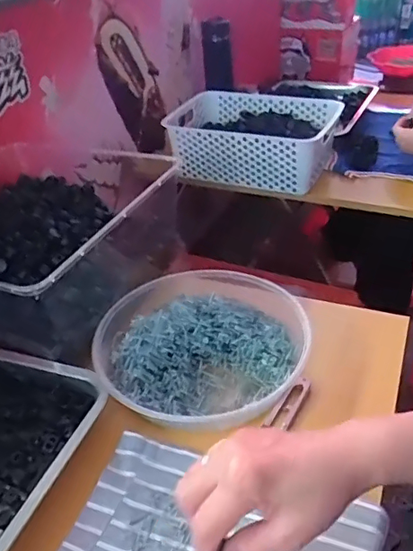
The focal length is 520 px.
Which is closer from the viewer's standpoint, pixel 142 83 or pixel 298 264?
pixel 142 83

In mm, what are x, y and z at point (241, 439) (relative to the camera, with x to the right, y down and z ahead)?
(24, 109, 342)

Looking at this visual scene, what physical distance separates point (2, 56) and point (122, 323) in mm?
428

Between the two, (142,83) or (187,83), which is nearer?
(142,83)

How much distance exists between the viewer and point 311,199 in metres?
0.966

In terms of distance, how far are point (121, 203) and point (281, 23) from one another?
108.3 centimetres

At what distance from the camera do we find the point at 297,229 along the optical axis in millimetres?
1354

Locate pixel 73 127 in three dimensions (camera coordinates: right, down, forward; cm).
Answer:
(-22.9, -25.4, 89.9)

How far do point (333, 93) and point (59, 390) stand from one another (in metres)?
1.114

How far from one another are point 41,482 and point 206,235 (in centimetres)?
105.0

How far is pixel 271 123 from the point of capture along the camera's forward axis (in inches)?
40.45

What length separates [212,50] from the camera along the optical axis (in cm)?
123.0

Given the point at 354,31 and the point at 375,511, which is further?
the point at 354,31

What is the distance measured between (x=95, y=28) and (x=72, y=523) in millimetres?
779

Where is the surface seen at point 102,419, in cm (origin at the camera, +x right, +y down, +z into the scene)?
(-9.9, 13.7, 49.0)

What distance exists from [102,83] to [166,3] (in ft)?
0.953

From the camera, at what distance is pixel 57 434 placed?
0.480 meters

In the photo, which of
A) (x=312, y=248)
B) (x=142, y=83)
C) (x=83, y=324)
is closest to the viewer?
(x=83, y=324)

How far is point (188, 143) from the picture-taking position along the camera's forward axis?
97.5 centimetres

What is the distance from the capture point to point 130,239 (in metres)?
0.693

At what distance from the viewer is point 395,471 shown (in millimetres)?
338

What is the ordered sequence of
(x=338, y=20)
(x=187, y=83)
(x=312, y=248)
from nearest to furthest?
(x=187, y=83) < (x=312, y=248) < (x=338, y=20)

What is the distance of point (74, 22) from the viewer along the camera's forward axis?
0.862 m
